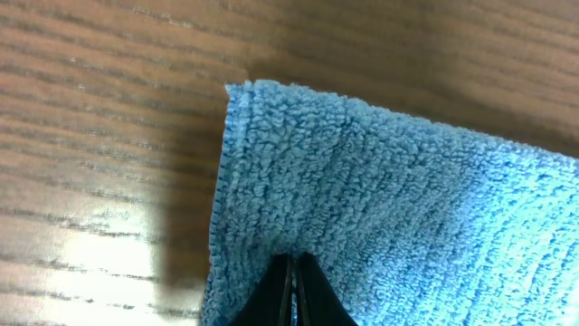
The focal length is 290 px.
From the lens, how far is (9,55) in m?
0.074

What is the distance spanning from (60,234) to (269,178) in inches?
2.43

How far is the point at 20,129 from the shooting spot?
0.077 m

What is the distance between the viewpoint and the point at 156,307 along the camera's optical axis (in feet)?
0.303

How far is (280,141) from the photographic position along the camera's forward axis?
81 millimetres

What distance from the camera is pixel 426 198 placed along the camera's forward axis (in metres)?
0.094

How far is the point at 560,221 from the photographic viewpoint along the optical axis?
104mm

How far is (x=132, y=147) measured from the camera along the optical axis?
8.3 cm

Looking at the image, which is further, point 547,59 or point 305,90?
point 547,59

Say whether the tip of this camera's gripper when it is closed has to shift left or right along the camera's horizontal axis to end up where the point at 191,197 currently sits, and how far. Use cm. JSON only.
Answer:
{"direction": "left", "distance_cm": 3.0}

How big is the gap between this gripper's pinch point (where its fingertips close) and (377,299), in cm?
3.2

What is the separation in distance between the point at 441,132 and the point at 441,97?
19 mm

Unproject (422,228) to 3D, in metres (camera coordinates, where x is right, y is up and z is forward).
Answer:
(0.043, -0.021, 0.096)

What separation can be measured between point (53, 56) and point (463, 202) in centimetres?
12.7

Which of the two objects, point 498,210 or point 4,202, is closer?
point 4,202

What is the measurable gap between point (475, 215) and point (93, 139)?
120mm

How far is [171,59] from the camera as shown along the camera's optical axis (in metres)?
0.081

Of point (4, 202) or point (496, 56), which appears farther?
point (496, 56)

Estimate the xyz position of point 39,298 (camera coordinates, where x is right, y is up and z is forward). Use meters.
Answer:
(-0.073, -0.039, 0.084)

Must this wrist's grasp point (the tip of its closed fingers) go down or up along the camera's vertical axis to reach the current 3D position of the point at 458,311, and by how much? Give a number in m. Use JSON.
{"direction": "down", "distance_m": 0.019}

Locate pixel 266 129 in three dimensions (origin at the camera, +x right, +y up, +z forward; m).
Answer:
(-0.007, 0.010, 0.080)

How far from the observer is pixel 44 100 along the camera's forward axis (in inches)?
3.02

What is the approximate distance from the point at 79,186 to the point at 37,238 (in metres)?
0.019

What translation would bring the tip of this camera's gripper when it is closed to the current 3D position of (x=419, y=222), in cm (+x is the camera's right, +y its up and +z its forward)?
(4.2, 1.5, 0.0)

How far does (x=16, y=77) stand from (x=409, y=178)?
11.1 centimetres
